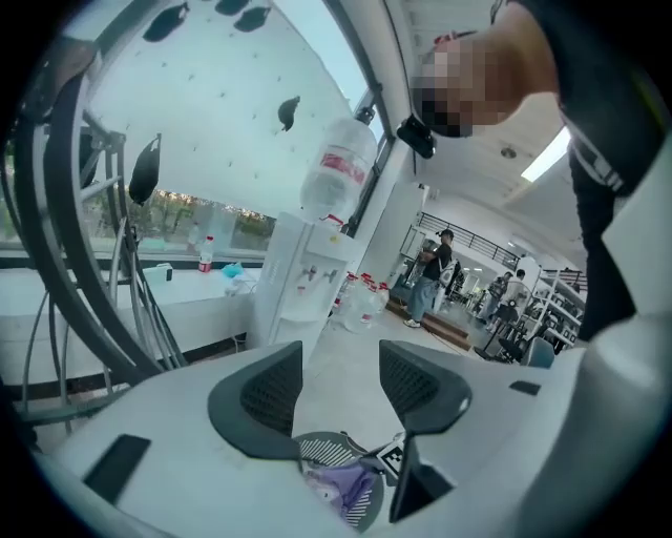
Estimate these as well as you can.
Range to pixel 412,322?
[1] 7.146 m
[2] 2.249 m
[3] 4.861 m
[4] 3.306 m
2

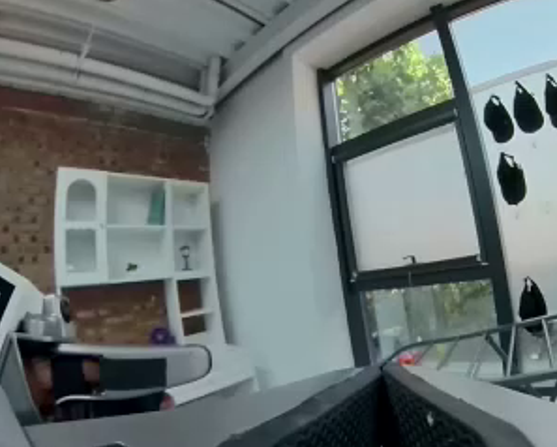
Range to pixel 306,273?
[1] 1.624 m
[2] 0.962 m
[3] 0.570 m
1

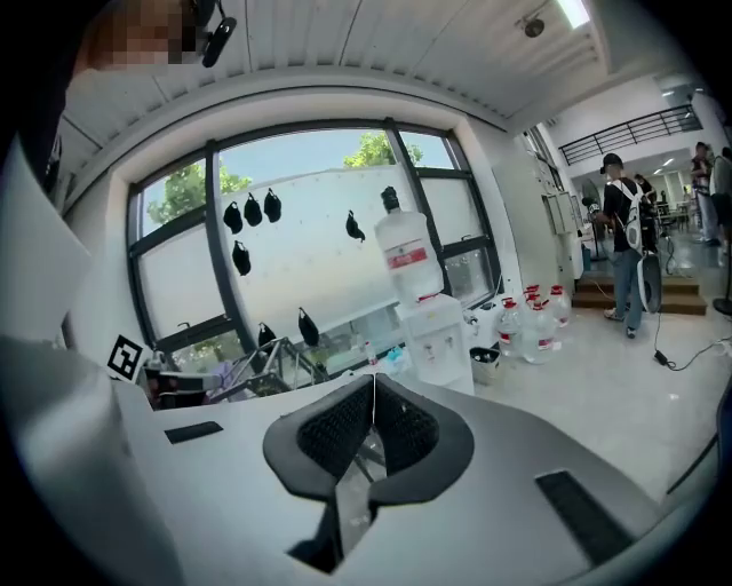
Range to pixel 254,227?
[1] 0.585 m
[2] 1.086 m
2

